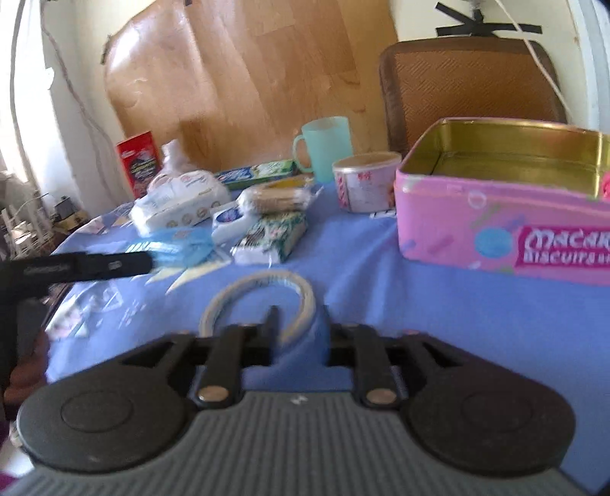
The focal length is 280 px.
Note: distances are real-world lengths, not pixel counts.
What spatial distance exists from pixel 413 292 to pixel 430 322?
3.2cm

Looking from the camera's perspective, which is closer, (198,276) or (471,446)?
(471,446)

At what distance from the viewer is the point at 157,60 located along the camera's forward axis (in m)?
0.550

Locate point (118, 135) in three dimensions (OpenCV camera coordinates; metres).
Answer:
(-0.553, -0.348, 0.723)

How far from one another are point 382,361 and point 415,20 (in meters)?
0.569

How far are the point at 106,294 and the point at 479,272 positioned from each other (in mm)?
406

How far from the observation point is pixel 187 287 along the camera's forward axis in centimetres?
28.0

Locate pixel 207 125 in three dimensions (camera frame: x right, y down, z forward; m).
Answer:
(-0.212, -0.291, 0.621)

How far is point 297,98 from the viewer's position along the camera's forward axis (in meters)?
0.524

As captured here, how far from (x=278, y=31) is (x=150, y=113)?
414 millimetres

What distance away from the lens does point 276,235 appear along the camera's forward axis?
0.276 m

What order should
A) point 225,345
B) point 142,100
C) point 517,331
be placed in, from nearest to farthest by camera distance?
point 225,345
point 517,331
point 142,100

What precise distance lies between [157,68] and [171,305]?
63.8cm

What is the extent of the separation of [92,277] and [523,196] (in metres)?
0.286

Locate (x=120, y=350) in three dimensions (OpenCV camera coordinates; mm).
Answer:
(-158, 94, 211)

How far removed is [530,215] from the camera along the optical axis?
146mm

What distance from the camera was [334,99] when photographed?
50.4cm

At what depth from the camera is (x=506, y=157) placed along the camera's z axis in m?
0.363

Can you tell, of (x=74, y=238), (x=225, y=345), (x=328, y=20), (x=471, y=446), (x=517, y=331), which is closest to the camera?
(x=471, y=446)

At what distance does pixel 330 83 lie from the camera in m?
0.489

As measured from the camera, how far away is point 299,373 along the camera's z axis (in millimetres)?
156

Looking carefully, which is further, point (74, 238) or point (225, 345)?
point (74, 238)

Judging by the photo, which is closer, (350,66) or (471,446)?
(471,446)
